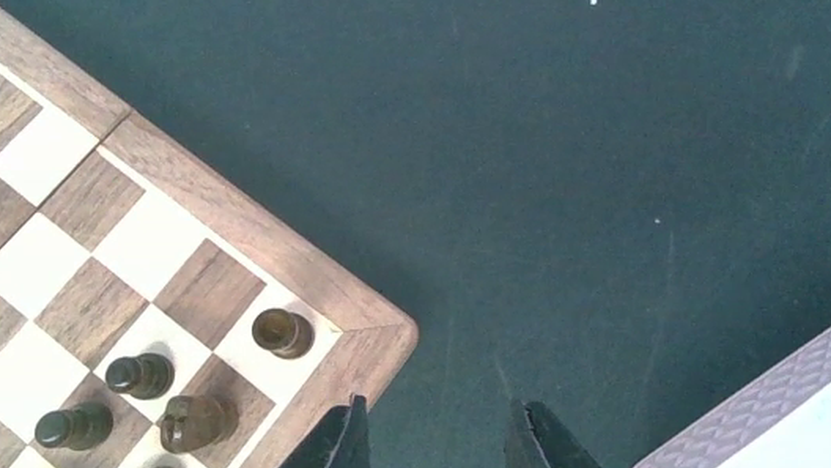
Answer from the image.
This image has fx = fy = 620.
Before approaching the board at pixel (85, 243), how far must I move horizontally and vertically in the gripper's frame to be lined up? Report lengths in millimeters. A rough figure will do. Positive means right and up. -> -130, -35
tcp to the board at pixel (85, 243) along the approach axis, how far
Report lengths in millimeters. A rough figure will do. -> 128
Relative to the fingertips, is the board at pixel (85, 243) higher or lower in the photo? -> higher
